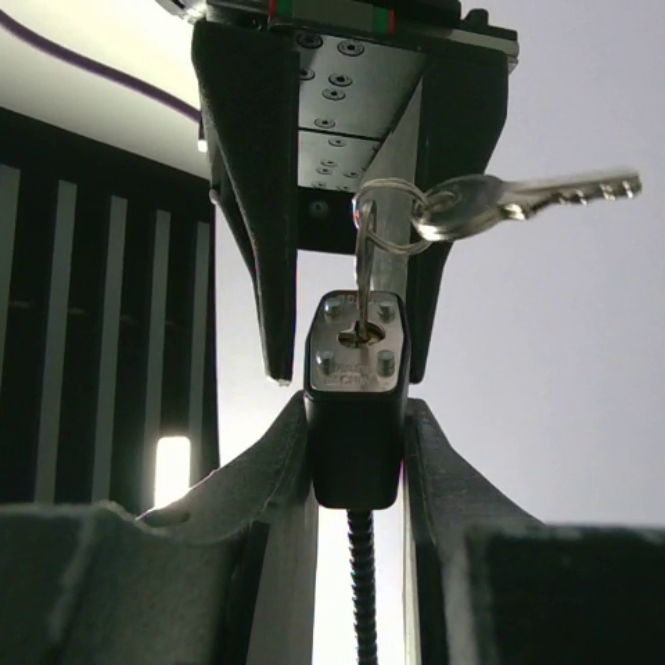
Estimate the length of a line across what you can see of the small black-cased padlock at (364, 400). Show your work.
Real span ≈ 1.7 cm
Edges: (305, 398), (405, 402)
Span in the image = √((405 − 305)² + (402 − 398)²) = 100 px
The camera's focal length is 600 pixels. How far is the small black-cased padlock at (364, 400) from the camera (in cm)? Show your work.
Distance = focal length × real span ÷ span in the image = 600 × 1.7 ÷ 100 = 10.2 cm
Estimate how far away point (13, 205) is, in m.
2.299
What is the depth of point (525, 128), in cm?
73.6
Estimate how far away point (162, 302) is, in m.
2.555
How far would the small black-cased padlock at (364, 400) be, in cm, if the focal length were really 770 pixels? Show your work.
Distance = focal length × real span ÷ span in the image = 770 × 1.7 ÷ 100 = 13.1 cm
